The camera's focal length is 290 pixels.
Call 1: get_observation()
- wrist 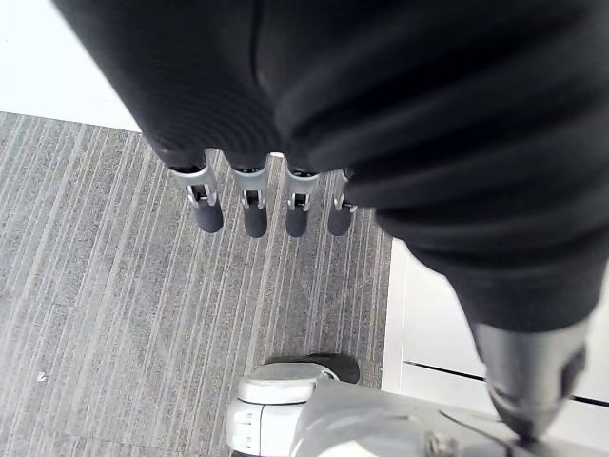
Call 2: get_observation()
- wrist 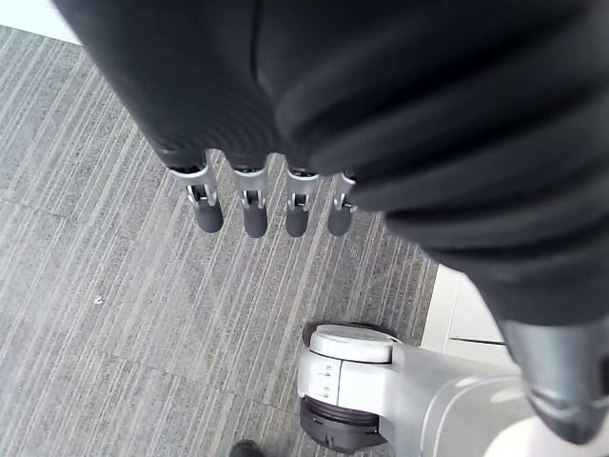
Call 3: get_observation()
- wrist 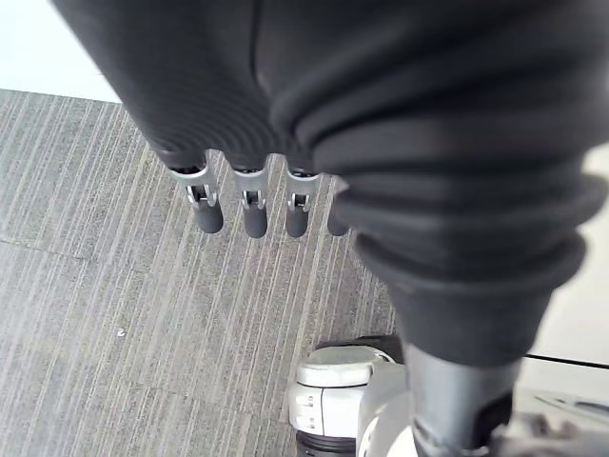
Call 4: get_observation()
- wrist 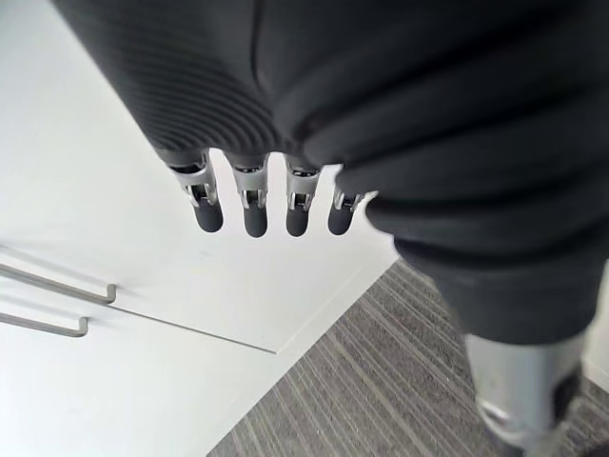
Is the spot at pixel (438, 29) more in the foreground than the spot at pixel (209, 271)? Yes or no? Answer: yes
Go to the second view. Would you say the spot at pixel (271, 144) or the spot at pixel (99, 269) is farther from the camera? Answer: That's the spot at pixel (99, 269).
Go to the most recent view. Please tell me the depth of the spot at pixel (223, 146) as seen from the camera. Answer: Depth: 0.087 meters.
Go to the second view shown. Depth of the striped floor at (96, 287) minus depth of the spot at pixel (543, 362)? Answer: Around 0.486 meters, I think.
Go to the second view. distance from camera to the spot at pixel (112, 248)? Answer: The depth is 0.591 meters.
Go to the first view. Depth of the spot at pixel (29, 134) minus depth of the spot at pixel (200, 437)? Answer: Around 0.087 meters, I think.
